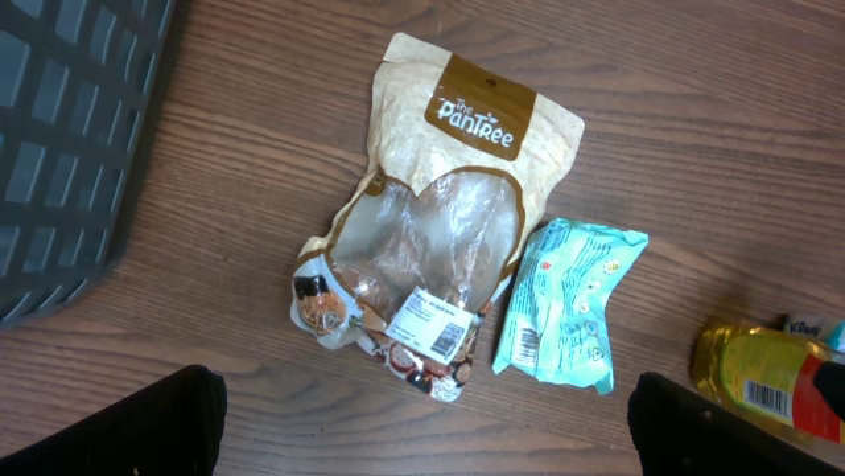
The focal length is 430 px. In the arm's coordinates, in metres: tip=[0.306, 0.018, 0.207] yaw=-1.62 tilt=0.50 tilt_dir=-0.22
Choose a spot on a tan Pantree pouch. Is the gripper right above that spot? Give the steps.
Tan Pantree pouch: at (400, 278)
Going straight down, the gripper lands at: (395, 302)
Error right in the picture ~ 0.003 m
Error up in the picture ~ 0.016 m
Picture right, in the arm's axes = (cos(yaw), sin(yaw)) = (cos(-1.62), sin(-1.62)) = (-0.049, -0.999)
Picture up, in the arm's axes = (-sin(yaw), cos(yaw)) = (0.999, -0.049)
Move = error right * picture right + error up * picture up = 0.003 * (-0.049, -0.999) + 0.016 * (0.999, -0.049) = (0.016, -0.004) m
Goal = tip + move = (0.306, 0.018) + (0.016, -0.004) = (0.322, 0.014) m
Length of the move = sqrt(0.016**2 + (-0.004)**2) = 0.016 m
Lined up (within 0.02 m)? 0.016 < 0.02, so yes
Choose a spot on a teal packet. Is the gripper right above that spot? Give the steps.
Teal packet: at (582, 255)
Going straight down, the gripper lands at: (395, 302)
Error right in the picture ~ 0.125 m
Error up in the picture ~ 0.031 m
Picture right, in the arm's axes = (cos(yaw), sin(yaw)) = (cos(-1.62), sin(-1.62)) = (-0.049, -0.999)
Picture up, in the arm's axes = (-sin(yaw), cos(yaw)) = (0.999, -0.049)
Move = error right * picture right + error up * picture up = 0.125 * (-0.049, -0.999) + 0.031 * (0.999, -0.049) = (0.025, -0.126) m
Goal = tip + move = (0.306, 0.018) + (0.025, -0.126) = (0.331, -0.108) m
Length of the move = sqrt(0.025**2 + (-0.126)**2) = 0.128 m
Lined up (within 0.02 m)? 0.128 >= 0.02, so no
